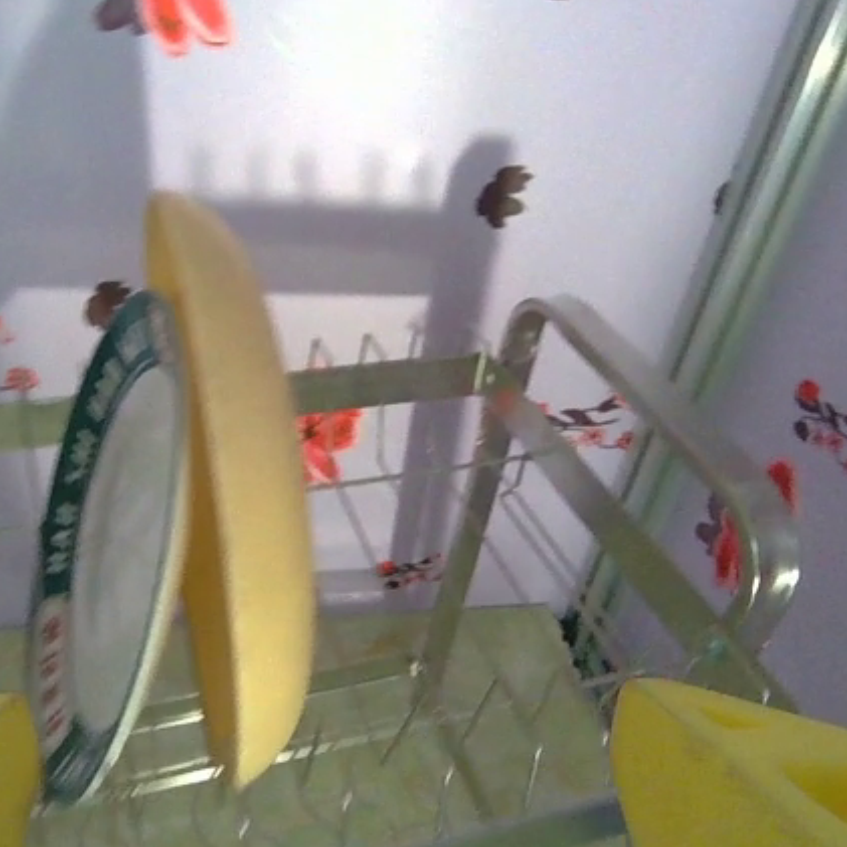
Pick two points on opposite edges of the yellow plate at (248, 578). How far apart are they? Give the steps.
True size ≈ 15.6 cm
Edges: (207, 208), (268, 764)
Apparent size = sqrt((268 - 207)^2 + (764 - 208)^2) = 559 px
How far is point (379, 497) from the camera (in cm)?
65.7
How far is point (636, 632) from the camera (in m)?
0.698
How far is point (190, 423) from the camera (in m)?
0.208
